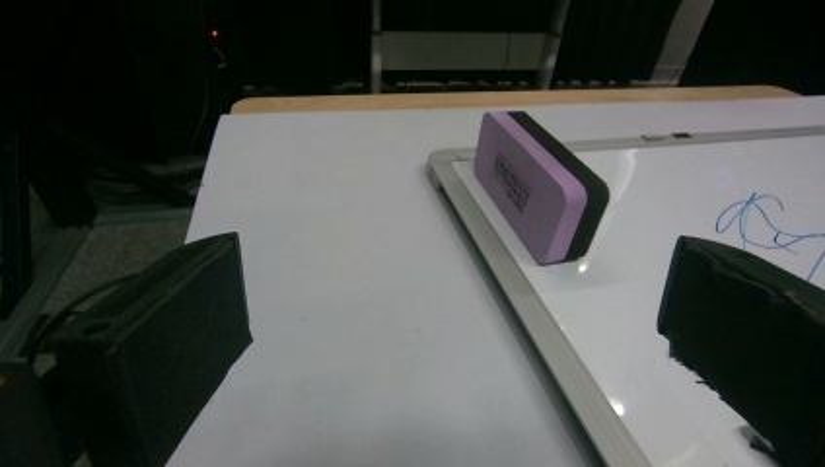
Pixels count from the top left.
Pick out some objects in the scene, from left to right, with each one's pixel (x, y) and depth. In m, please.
1. purple whiteboard eraser: [551, 199]; 0.224 m
2. whiteboard: [763, 197]; 0.320 m

